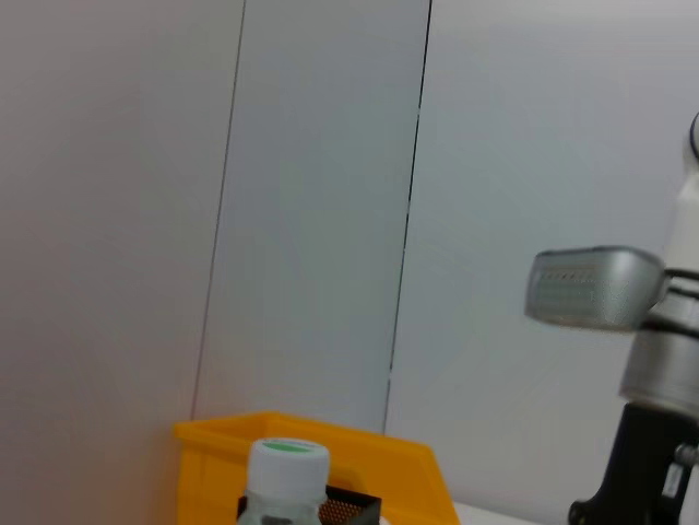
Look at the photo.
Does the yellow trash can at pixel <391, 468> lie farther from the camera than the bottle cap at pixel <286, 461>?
yes
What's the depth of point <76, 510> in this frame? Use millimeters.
about 516 millimeters
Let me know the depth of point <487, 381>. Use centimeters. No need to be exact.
about 90 centimeters
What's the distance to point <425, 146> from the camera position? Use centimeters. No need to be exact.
about 98 centimeters
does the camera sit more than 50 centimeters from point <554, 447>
yes
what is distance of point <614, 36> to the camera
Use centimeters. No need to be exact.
about 88 centimeters
